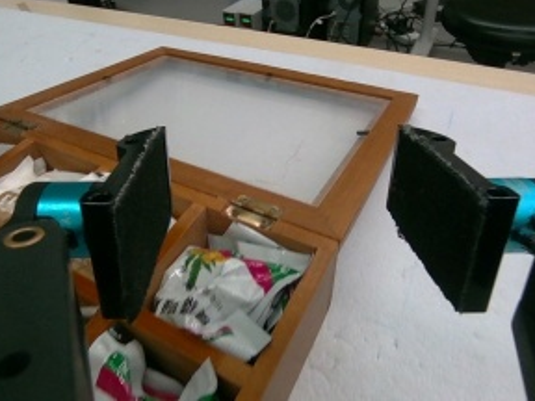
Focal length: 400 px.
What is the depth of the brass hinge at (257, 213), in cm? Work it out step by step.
Physical size ≈ 2.4 cm
Endpoints: (229, 204), (277, 220)
Apparent size = sqrt((277 - 229)^2 + (220 - 204)^2) = 51 px
Depth = focal length * physical size / apparent size = 400 * 2.4 / 51 = 18.8 cm
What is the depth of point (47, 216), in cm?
8.2
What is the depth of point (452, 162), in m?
0.09
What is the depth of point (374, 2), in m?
1.70
